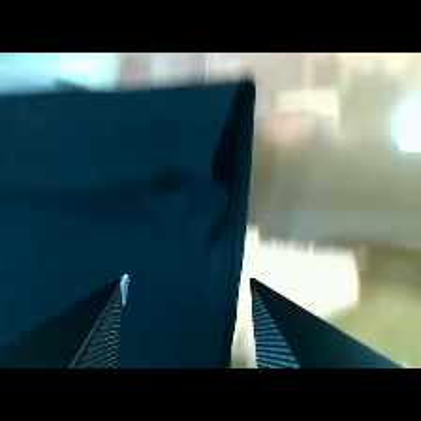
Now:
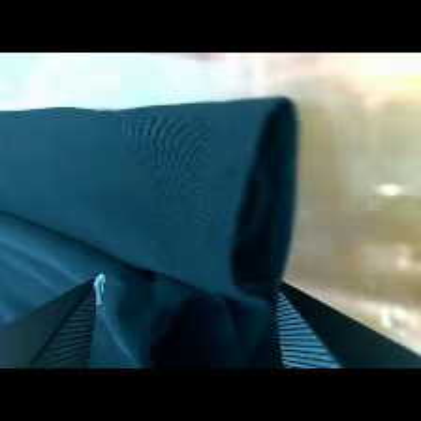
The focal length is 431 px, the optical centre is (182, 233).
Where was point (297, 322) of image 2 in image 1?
on the gripper
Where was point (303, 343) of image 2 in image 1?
on the gripper
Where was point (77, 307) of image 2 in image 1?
on the gripper
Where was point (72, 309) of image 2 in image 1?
on the gripper
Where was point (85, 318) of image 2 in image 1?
on the gripper
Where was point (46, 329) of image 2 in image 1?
on the gripper
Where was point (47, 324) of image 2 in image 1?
on the gripper
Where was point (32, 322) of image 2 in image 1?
on the gripper
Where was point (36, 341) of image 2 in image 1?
on the gripper
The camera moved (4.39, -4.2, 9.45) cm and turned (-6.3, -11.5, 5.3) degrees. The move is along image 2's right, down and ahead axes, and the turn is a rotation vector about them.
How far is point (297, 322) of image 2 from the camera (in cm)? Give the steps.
In image 1: it moves with the camera, so can't triangulate
Depth: about 13.9 cm
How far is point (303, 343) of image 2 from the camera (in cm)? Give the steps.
In image 1: it moves with the camera, so can't triangulate
Depth: about 13.6 cm
